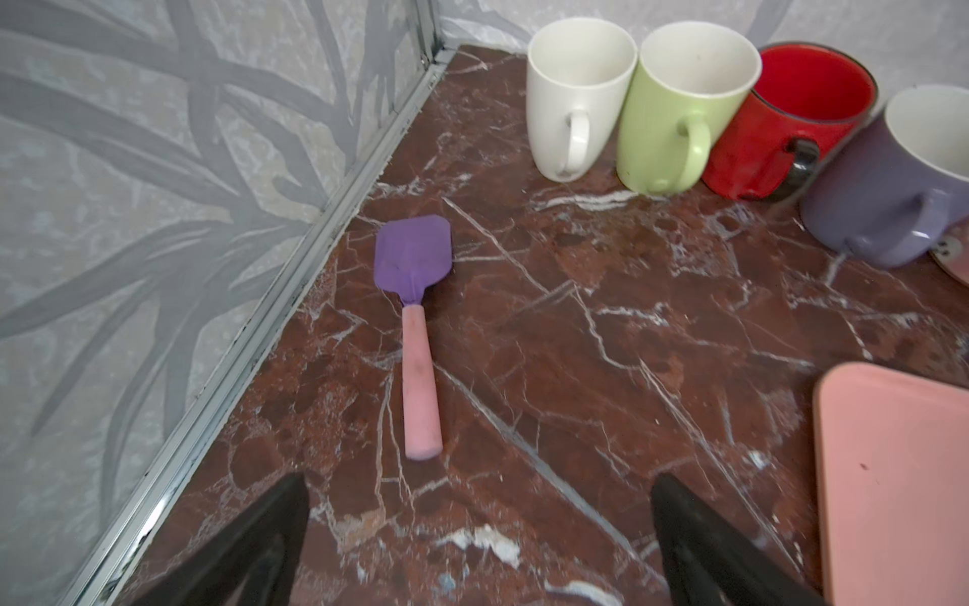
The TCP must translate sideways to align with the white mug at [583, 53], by 3.5 inches to the right.
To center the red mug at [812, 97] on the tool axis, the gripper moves 10.8 inches to the right and 4.1 inches up.
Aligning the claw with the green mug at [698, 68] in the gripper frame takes 7.0 inches to the right and 4.8 inches up.
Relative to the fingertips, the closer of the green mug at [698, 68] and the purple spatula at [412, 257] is the purple spatula.
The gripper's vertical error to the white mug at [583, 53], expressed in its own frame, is 5.3 inches up.
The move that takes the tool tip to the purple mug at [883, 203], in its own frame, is 11.3 inches to the right, 1.5 inches up and 7.1 inches forward.
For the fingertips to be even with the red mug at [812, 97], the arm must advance 10.0 inches.
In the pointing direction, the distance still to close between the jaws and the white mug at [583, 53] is 11.0 inches.
